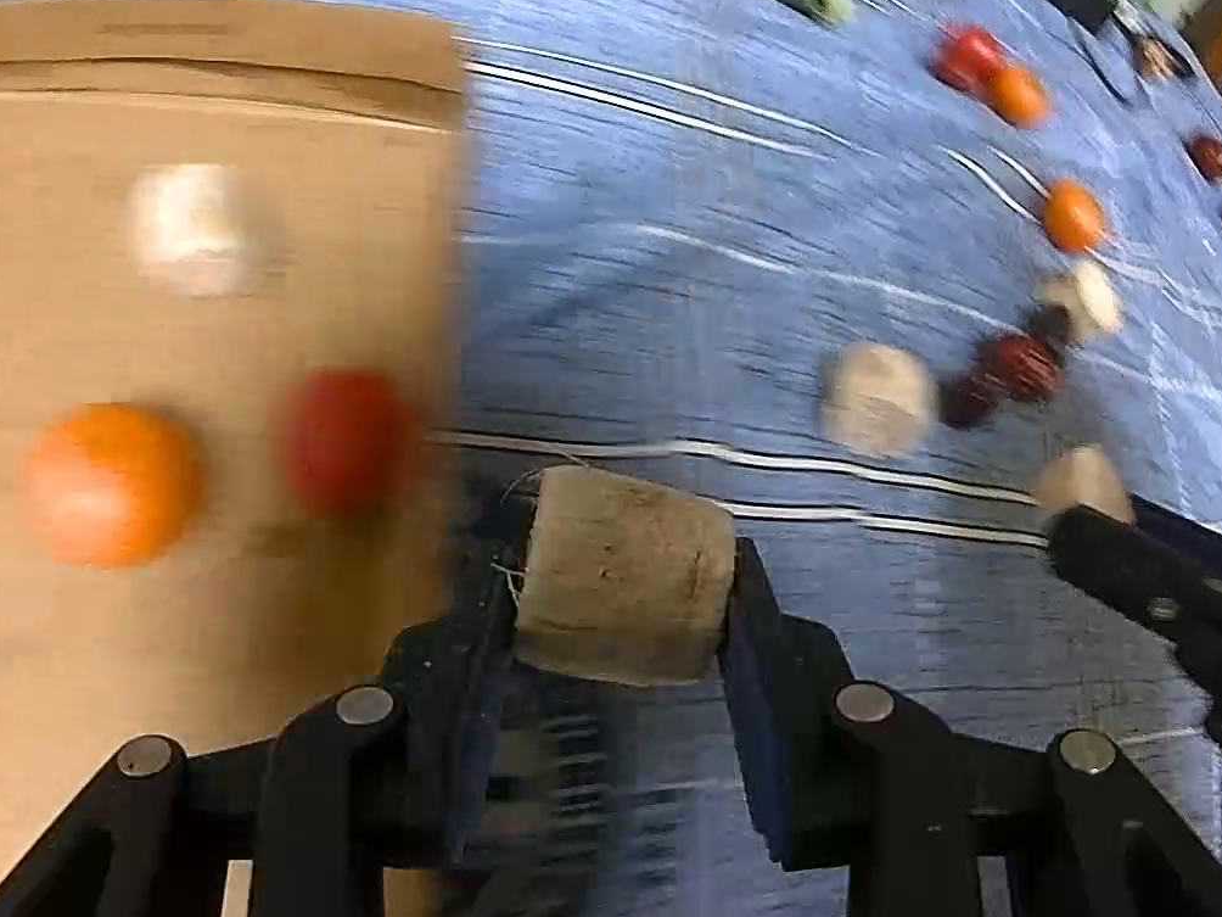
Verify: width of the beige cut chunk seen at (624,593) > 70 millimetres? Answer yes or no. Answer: No
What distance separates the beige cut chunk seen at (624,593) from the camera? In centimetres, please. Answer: About 10.3 centimetres
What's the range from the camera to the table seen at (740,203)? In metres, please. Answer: About 0.244 metres
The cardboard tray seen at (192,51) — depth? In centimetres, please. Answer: About 19.0 centimetres
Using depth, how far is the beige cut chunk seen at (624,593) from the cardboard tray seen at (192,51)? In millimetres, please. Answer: About 204 millimetres
